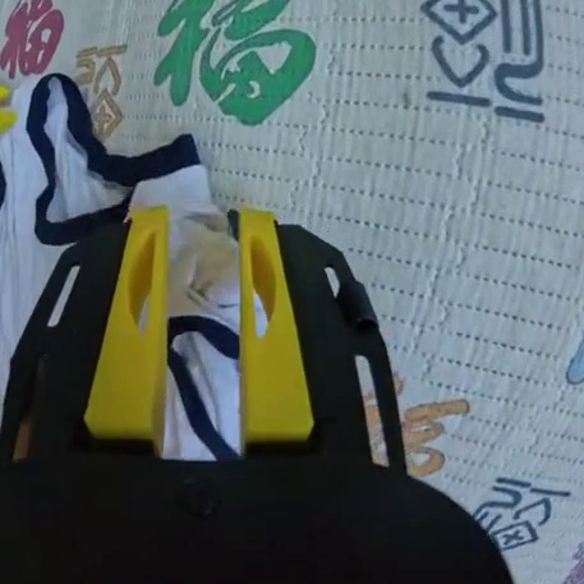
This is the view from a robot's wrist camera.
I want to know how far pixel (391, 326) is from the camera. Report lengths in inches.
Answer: 6.3 in
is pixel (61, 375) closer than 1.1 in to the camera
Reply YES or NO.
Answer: NO
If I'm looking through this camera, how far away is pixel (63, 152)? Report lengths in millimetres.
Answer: 204 mm
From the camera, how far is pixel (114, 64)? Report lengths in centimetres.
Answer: 17.5 cm
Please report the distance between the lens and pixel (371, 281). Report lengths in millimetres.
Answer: 158 mm
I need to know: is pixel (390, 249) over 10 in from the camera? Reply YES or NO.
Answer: NO
